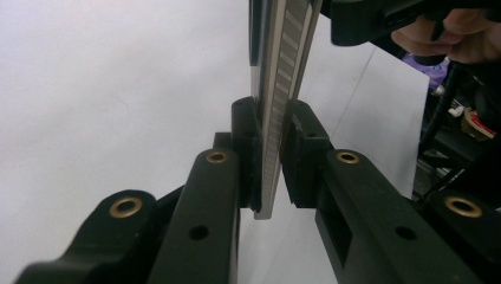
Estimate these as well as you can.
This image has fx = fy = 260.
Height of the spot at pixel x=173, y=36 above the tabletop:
0 centimetres.
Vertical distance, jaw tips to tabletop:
13 centimetres.
